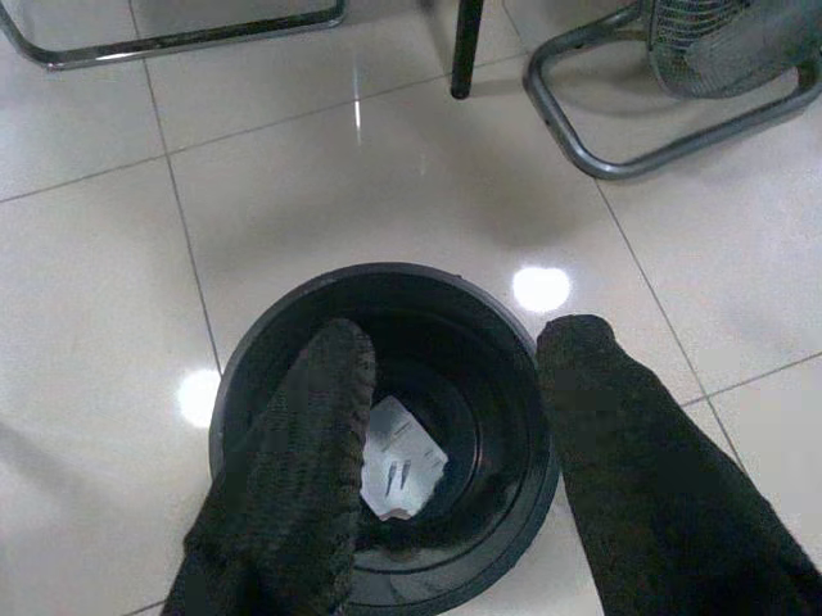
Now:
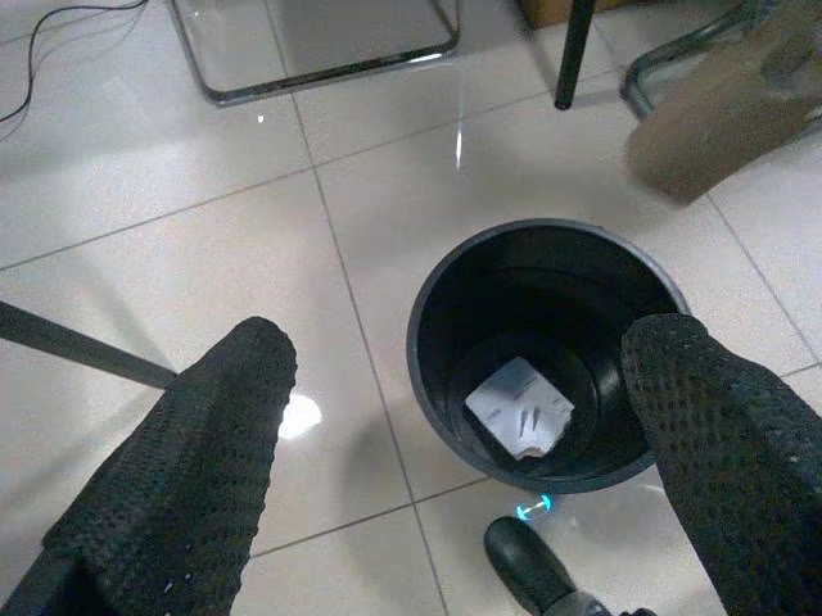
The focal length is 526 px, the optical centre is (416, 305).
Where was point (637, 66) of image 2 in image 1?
[542, 52]
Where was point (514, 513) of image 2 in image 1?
hidden
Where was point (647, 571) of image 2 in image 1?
out of view
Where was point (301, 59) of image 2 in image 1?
[156, 18]
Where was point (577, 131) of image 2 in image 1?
[474, 124]
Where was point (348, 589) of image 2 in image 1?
out of view
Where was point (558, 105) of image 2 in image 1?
[454, 94]
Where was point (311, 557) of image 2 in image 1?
out of view
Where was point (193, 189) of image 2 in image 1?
[12, 175]
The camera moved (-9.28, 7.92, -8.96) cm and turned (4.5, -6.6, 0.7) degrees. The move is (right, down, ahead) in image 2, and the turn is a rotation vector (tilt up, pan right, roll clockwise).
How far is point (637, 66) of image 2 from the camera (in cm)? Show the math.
Same point in image 1: (542, 52)
Lens distortion: small
With the camera's turn undone = (542, 52) rotated by (-4.5, 6.6, -0.7) degrees = (600, 92)
Disparity in x = 600 - 637 = -37 px
Pixels from centre = 600 - 416 = 184 px
Depth = (focal length * move right - pixels from centre * move ahead) / disparity = (526 * (-9.28) - 184 * (-8.96)) / (-37) = (-4881.28 - (-1648.64)) / (-37) = -3232.64 / (-37) = 87.4 cm
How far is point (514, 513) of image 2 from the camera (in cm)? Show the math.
Same point in image 1: hidden, so can't triangulate
Estimated depth ~ 63.6 cm
